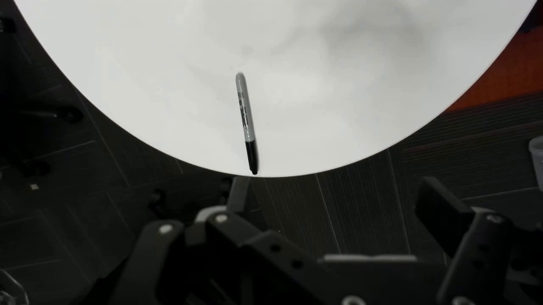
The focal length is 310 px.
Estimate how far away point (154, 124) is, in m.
0.427
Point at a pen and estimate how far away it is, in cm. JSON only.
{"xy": [240, 79], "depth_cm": 37.6}
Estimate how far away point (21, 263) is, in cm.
181.1
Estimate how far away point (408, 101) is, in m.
0.368
